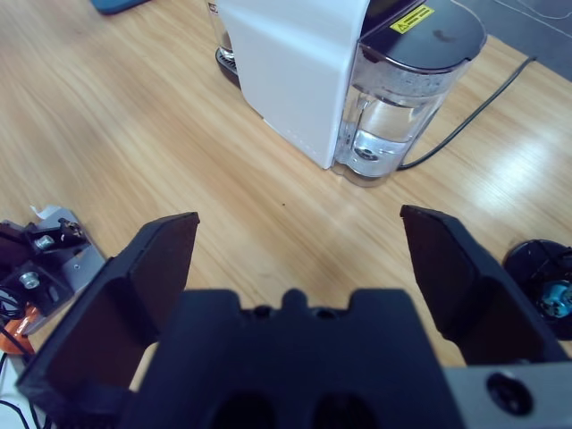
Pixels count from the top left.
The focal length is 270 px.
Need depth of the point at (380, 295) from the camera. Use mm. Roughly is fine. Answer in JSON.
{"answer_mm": 56}
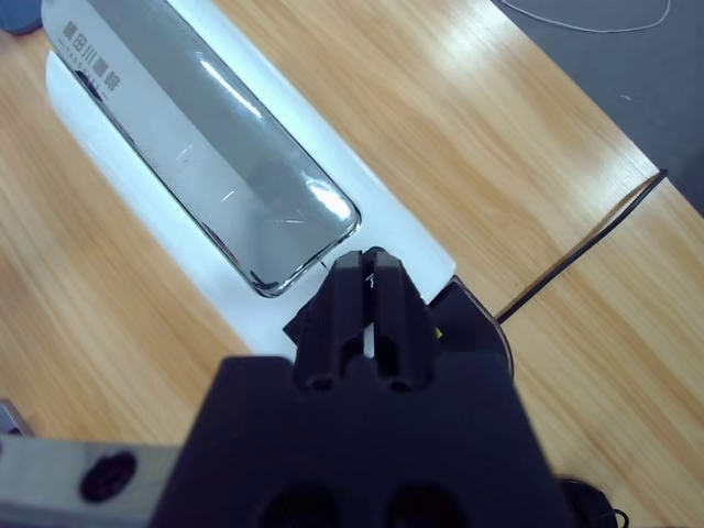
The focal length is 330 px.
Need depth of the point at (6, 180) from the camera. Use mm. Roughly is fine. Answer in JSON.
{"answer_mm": 345}
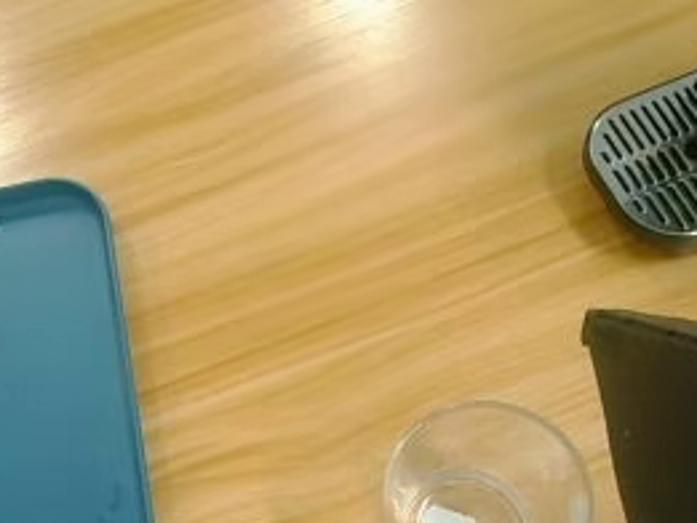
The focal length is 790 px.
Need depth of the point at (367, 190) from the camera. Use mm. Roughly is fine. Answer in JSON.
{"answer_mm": 438}
